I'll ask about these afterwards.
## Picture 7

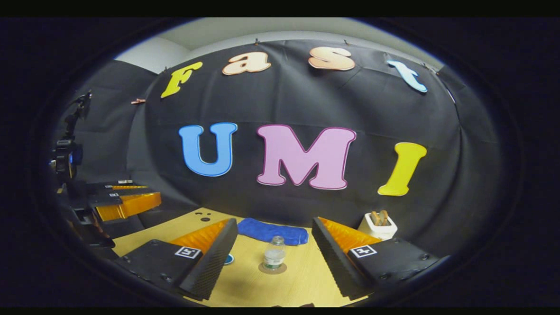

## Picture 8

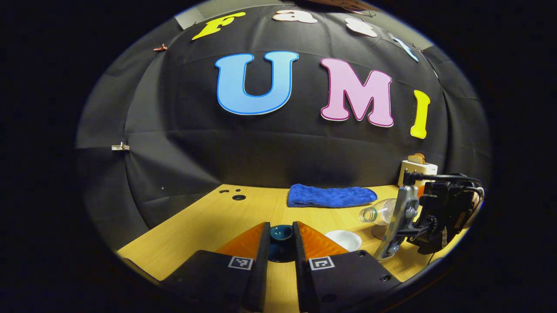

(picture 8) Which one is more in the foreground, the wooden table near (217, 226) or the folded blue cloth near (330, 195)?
wooden table
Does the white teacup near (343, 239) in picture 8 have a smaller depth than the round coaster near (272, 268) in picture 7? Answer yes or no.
yes
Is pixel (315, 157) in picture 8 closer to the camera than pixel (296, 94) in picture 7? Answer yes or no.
no
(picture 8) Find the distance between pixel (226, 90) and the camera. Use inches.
17.2
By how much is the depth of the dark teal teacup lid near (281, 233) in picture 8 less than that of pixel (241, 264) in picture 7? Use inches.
10.0
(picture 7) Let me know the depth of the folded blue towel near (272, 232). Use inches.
24.4
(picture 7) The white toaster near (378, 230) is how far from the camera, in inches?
15.8
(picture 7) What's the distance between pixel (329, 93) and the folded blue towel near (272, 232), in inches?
29.4
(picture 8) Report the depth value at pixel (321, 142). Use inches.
21.0
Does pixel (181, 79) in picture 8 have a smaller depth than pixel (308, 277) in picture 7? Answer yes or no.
no
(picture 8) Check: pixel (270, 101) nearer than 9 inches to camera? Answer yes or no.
no
